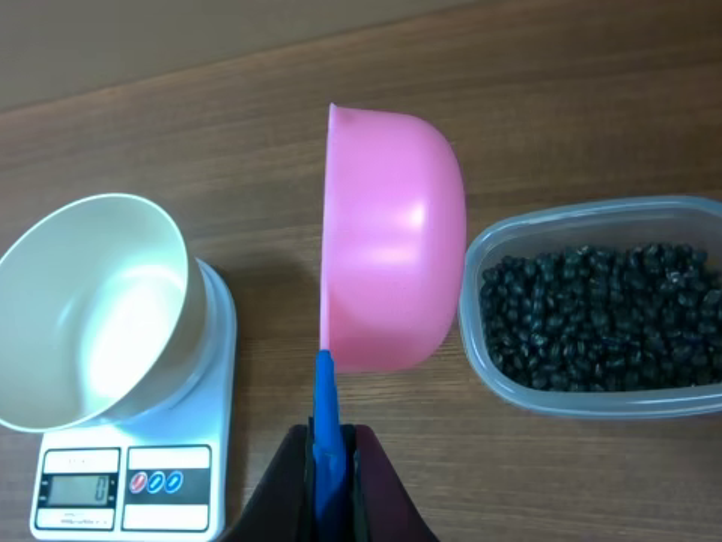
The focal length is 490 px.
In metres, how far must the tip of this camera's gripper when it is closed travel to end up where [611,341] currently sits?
0.23

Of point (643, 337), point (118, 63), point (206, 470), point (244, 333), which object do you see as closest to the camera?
point (643, 337)

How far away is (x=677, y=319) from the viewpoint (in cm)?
28.0

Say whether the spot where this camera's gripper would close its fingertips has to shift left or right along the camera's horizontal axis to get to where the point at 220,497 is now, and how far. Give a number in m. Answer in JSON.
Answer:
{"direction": "left", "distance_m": 0.089}

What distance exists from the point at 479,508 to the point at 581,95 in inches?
13.08

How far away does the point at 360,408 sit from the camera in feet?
1.13

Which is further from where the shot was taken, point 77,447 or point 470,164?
point 470,164

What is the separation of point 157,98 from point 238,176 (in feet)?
0.55

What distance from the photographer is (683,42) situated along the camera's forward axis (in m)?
0.42

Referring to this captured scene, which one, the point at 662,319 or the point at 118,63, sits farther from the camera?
the point at 118,63

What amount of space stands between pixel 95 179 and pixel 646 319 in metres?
0.51

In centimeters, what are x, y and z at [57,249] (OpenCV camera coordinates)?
(-23.0, -1.7, 35.4)

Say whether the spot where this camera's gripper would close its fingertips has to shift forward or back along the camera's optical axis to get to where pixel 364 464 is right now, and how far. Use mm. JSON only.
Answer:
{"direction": "back", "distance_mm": 20}

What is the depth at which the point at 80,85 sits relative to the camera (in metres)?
0.56

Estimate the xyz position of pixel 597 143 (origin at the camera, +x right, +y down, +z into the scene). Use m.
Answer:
(0.186, -0.100, 0.395)

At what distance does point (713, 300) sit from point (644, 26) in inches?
10.99

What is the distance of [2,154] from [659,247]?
66.8cm

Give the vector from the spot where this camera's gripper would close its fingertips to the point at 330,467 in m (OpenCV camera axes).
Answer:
(0.001, -0.004, -0.019)

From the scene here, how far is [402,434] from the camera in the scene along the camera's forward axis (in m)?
0.33

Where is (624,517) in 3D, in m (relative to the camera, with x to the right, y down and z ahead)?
(0.152, 0.143, 0.290)

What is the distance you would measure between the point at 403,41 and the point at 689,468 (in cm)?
42.0

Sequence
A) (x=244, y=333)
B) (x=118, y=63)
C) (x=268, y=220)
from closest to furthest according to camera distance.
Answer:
(x=244, y=333)
(x=268, y=220)
(x=118, y=63)

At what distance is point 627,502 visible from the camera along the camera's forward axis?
293mm

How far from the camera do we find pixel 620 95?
0.41 meters

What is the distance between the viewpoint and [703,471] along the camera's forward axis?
0.29m

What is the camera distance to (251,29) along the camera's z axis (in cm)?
50.1
